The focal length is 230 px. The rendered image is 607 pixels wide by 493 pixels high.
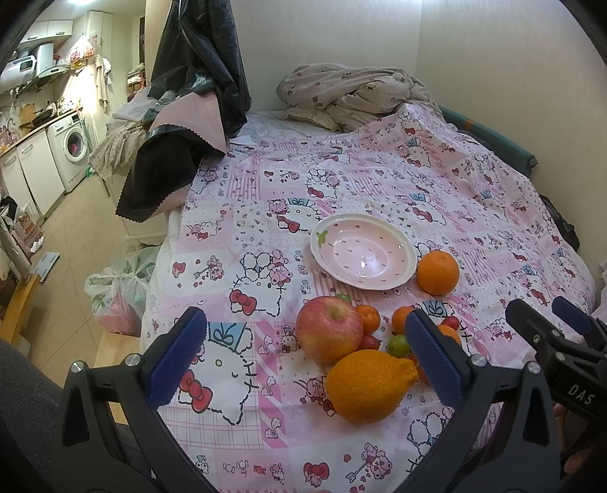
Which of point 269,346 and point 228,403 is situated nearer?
point 228,403

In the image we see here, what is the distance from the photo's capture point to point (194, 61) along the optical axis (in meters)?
0.734

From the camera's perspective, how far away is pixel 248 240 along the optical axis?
1.396 ft

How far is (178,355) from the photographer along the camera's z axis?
76 mm

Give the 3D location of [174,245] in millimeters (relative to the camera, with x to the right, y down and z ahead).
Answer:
(-251, 5, 399)

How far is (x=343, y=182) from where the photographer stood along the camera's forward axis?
631 mm

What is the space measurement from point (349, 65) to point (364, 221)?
154.0 cm

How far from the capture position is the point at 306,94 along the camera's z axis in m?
1.031

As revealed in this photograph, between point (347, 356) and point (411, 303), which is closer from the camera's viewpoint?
point (347, 356)

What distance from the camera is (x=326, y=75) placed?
996 mm

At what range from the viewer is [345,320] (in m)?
0.259

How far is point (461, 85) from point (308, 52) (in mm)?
1071

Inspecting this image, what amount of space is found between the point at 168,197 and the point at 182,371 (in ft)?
1.621

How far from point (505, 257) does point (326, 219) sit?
1.524ft

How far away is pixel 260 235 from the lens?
44.0cm

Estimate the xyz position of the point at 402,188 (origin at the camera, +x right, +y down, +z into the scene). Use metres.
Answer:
(0.281, -0.157, 0.619)

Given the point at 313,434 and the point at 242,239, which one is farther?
the point at 242,239
